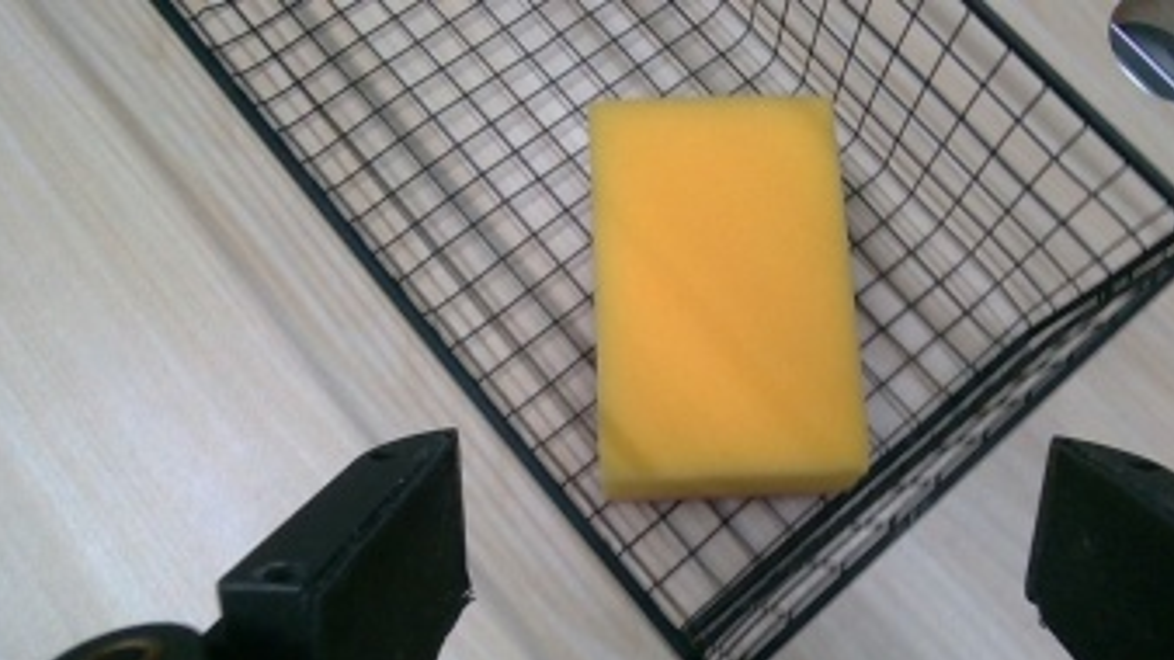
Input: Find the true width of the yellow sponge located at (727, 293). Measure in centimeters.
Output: 6.8 cm
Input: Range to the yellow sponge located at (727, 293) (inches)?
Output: 7.9 in
